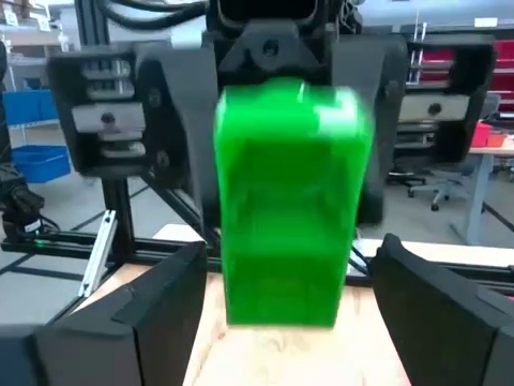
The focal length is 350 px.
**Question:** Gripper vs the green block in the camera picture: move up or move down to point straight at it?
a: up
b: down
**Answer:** a

